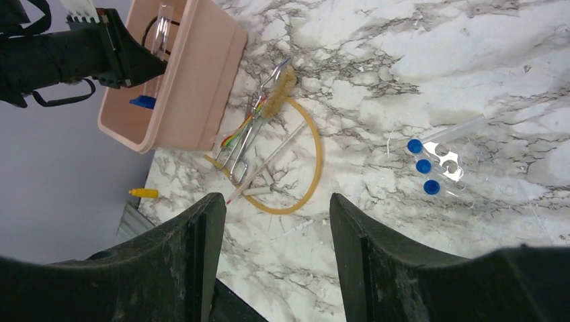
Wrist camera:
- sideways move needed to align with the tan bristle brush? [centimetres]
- Right: 0.8 cm.
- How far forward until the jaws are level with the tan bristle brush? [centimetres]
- 30.9 cm.
